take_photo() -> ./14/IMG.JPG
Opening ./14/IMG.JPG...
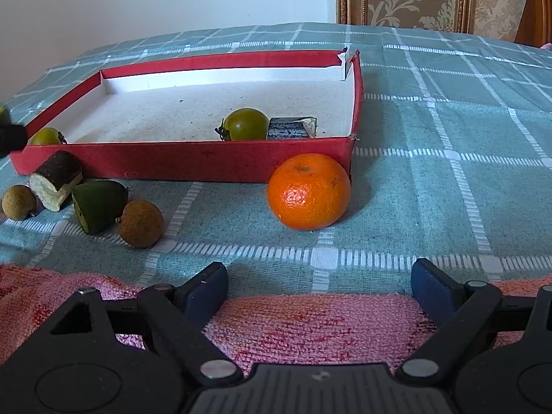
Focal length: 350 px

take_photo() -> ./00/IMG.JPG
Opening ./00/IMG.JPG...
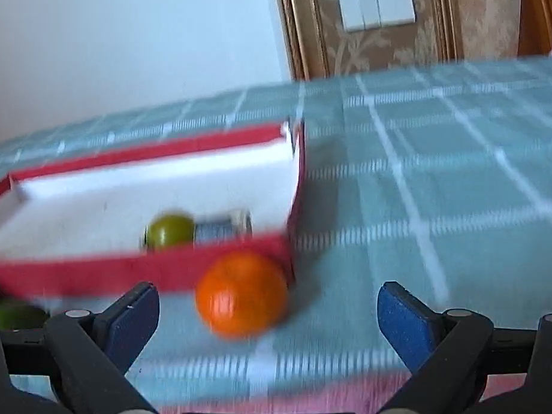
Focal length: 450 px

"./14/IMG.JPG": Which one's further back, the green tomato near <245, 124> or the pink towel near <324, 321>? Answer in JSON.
{"answer": "green tomato"}
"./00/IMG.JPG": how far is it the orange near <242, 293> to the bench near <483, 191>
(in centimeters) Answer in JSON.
{"answer_cm": 19.7}
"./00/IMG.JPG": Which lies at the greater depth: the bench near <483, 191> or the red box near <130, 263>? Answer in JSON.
{"answer": "bench"}
